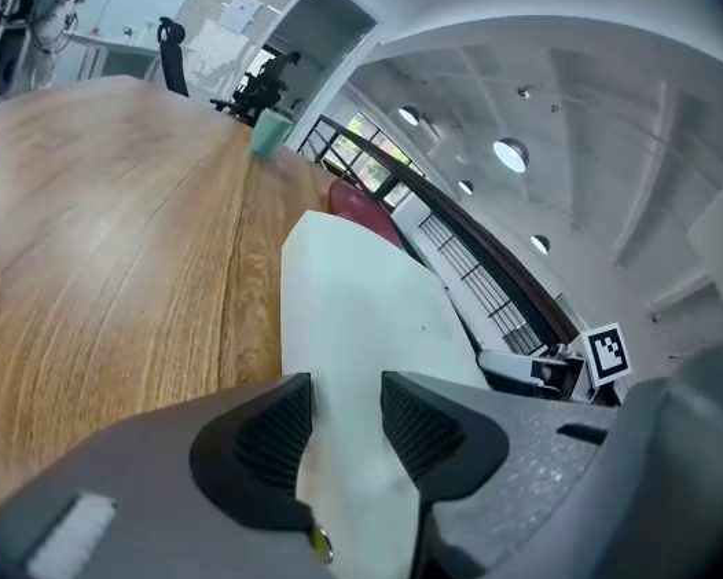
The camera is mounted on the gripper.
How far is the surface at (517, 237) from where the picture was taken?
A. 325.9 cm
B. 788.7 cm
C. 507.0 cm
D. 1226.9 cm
C
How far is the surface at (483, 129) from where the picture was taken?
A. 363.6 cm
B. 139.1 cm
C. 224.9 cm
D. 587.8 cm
A
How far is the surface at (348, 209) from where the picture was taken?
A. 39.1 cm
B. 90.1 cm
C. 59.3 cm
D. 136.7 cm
A
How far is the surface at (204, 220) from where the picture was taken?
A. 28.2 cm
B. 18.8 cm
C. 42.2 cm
B
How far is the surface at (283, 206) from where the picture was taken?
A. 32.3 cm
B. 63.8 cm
A
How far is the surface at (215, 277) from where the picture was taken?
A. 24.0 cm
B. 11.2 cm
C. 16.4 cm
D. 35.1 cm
C
